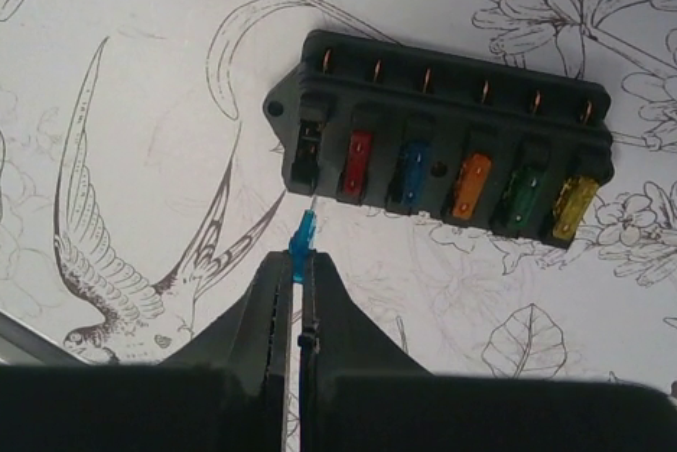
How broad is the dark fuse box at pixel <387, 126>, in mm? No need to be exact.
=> 48 mm
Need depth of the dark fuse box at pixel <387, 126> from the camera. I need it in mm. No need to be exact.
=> 162 mm
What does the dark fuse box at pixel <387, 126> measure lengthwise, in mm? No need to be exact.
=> 106 mm
